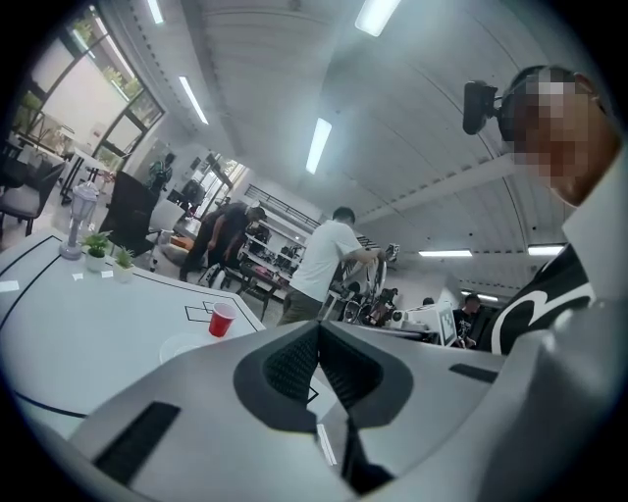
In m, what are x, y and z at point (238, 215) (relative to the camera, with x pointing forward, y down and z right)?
(1.824, -0.471, -1.025)

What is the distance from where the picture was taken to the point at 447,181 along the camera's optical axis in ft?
4.751

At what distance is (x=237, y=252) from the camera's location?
2661 mm

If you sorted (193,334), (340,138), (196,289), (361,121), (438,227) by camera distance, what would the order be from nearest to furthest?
(193,334)
(196,289)
(361,121)
(340,138)
(438,227)

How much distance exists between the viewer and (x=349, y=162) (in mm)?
2237

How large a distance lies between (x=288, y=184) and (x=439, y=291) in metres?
5.647

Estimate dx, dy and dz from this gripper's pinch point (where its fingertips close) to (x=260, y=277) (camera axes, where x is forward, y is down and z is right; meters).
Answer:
(1.931, 0.344, -0.803)

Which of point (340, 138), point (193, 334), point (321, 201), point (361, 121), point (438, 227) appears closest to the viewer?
point (193, 334)

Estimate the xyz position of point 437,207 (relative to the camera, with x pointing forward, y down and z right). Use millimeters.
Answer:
(2037, -726, 2035)

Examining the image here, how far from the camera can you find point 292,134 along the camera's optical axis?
216.1 centimetres

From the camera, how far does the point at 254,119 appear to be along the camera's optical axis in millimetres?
2048

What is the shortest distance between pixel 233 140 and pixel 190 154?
2.089 meters

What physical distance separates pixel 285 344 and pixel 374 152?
242.8 centimetres

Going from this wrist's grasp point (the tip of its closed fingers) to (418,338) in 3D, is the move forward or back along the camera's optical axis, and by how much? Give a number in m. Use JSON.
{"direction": "forward", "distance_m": 0.049}

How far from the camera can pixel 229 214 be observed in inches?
68.34

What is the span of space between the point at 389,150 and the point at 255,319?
7.593ft

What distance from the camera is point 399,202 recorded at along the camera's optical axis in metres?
2.415

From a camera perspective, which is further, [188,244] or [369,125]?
[188,244]

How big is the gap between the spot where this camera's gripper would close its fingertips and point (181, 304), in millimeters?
481

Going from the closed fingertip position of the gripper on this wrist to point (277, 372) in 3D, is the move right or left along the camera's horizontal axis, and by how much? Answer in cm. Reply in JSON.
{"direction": "left", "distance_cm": 2.9}

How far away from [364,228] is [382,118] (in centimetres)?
315.6

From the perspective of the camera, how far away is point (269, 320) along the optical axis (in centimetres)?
218.9

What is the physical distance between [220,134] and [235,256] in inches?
122.09

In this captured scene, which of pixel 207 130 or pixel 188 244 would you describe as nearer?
pixel 188 244

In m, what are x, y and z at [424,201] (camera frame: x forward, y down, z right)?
(1.873, -0.734, 1.620)

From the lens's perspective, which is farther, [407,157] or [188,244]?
[188,244]

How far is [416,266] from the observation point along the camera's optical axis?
4.861 meters
